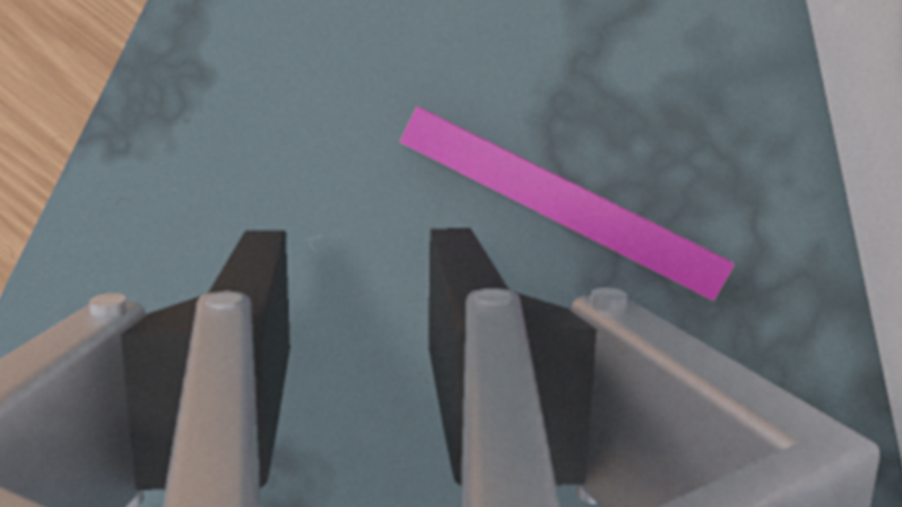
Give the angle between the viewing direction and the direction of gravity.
Around 11 deg.
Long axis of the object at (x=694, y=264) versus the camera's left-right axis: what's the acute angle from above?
Around 27 deg.
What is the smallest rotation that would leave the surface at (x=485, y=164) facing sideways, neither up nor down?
Around 90 deg.
